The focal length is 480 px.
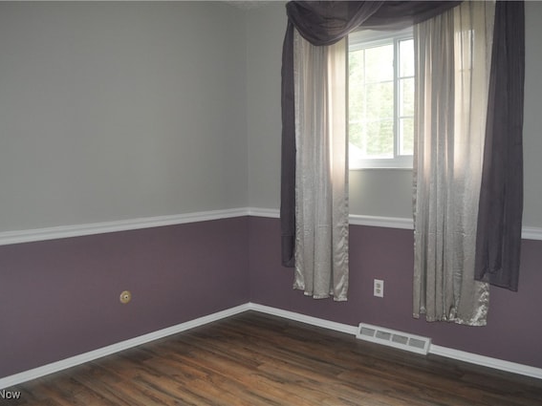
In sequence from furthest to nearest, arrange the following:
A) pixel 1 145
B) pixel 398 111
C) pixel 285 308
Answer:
1. pixel 285 308
2. pixel 398 111
3. pixel 1 145

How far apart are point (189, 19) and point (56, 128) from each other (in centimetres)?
134

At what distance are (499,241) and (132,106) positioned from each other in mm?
2440

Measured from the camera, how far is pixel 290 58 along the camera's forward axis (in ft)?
11.5

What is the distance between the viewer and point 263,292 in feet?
13.2

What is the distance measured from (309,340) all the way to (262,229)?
103 centimetres

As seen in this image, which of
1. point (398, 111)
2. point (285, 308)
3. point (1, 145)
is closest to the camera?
point (1, 145)

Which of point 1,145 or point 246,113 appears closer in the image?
point 1,145

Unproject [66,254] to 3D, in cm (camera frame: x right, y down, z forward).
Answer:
(-125, 32, 293)

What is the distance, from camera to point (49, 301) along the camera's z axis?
2856 mm

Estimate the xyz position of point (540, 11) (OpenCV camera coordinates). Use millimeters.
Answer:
(1464, -1038, 2586)

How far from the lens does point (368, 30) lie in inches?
128

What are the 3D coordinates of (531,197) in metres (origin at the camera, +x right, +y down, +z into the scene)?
(1.47, -0.03, 2.69)

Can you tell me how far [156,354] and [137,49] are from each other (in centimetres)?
205

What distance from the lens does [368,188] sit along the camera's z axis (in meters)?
3.33

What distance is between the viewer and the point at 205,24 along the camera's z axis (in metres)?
3.68

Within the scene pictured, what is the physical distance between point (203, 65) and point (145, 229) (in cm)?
134

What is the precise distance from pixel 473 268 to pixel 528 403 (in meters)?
0.74

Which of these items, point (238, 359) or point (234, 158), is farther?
point (234, 158)

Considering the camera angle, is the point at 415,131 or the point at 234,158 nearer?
the point at 415,131

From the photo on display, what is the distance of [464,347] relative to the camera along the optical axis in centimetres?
298

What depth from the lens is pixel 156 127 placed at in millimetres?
3375

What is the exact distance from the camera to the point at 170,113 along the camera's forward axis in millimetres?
3459
